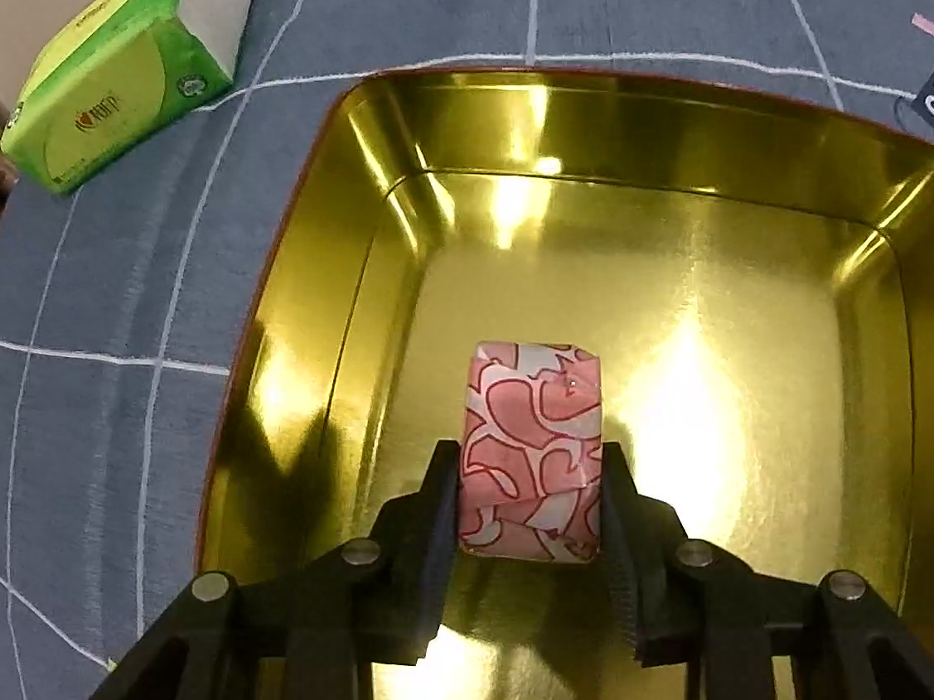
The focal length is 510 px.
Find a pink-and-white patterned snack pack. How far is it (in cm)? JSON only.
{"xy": [528, 500], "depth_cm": 10.5}
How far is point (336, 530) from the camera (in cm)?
12.6
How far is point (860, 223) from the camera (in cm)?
14.2
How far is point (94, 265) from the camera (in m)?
0.17
